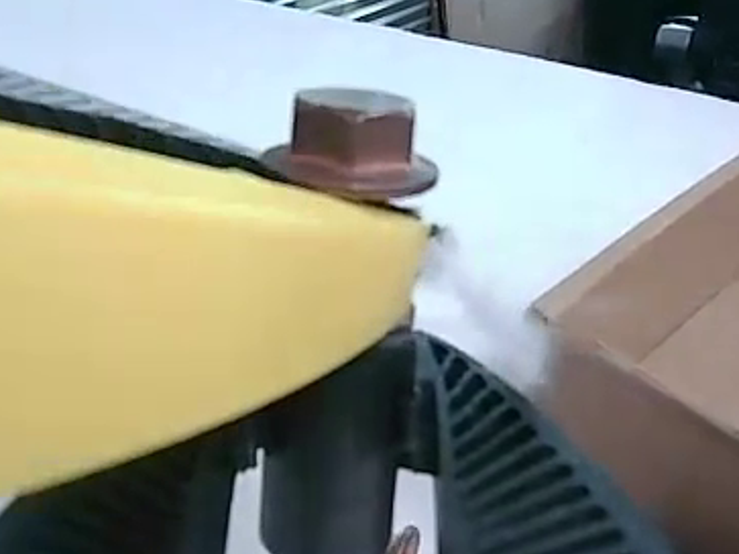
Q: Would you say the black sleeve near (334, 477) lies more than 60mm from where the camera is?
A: Yep
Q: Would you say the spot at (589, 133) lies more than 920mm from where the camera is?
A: Nope
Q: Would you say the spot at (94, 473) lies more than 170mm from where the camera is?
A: Nope
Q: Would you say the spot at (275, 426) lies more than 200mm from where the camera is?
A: Nope
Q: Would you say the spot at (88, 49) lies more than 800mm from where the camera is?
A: Nope
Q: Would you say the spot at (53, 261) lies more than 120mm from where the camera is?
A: Nope
